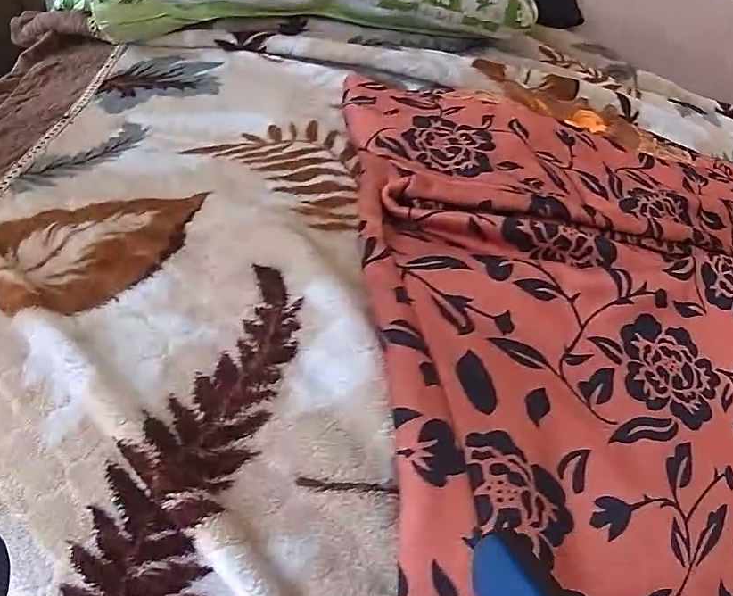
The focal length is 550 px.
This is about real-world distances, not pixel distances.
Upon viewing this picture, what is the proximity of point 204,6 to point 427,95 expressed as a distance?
0.832ft

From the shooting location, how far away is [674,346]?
28.7cm

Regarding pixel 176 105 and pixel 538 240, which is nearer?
pixel 538 240

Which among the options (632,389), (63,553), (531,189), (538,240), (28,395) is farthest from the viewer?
(531,189)

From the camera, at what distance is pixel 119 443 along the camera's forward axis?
0.655 feet

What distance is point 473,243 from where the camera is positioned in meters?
0.32

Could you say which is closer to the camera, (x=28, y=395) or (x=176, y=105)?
(x=28, y=395)

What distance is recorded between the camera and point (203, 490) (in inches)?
7.74

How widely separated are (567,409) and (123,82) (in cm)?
48.4

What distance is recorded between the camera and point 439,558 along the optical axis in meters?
0.18

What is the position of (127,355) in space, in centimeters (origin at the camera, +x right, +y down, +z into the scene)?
(-11.1, 2.6, 23.7)

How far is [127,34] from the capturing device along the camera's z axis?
510 millimetres

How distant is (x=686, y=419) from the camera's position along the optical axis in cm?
25.3

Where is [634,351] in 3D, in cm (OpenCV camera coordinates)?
(15.3, 2.4, 28.3)

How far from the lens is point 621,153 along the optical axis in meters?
0.44

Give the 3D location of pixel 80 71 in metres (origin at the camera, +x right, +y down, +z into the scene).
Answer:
(-0.289, -0.257, 0.497)

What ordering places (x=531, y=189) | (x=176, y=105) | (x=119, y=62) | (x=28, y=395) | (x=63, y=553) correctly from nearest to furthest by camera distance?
(x=63, y=553) < (x=28, y=395) < (x=531, y=189) < (x=176, y=105) < (x=119, y=62)

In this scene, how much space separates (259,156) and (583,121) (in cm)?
33.6

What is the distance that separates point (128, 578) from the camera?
178 mm

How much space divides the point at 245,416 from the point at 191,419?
0.02m

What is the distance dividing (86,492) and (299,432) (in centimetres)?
9.4

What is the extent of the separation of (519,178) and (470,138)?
5.0 cm

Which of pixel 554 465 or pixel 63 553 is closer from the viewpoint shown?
pixel 63 553
